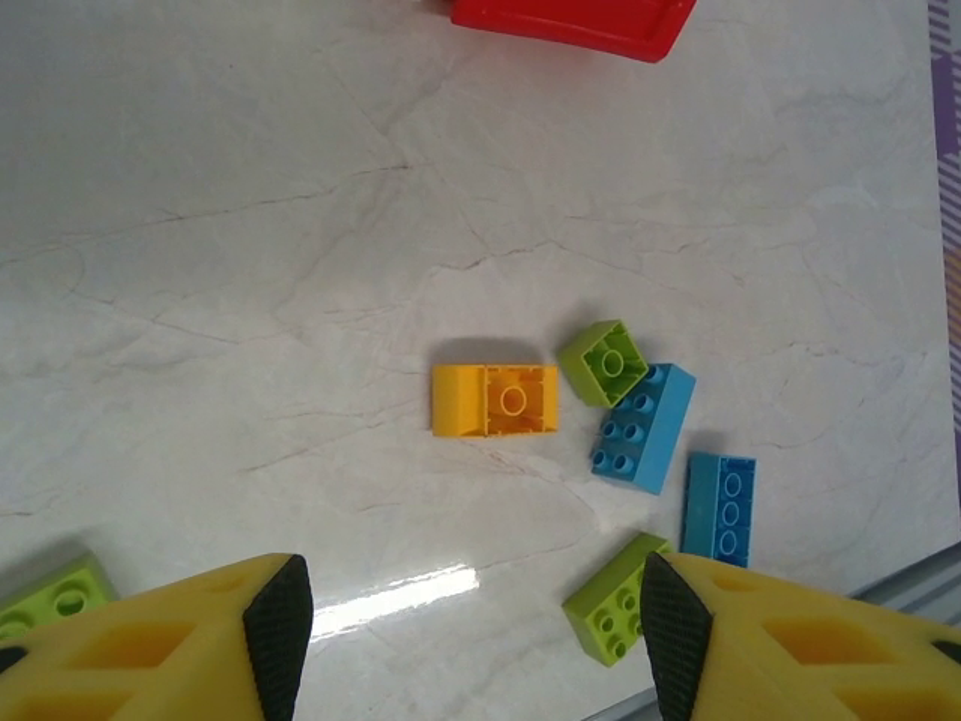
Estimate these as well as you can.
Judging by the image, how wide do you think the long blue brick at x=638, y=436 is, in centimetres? 3.5
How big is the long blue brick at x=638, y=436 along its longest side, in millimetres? 61
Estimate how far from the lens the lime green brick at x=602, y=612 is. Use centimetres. 28.5
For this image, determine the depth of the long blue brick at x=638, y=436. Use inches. 11.3
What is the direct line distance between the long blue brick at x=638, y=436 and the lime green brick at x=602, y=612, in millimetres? 87
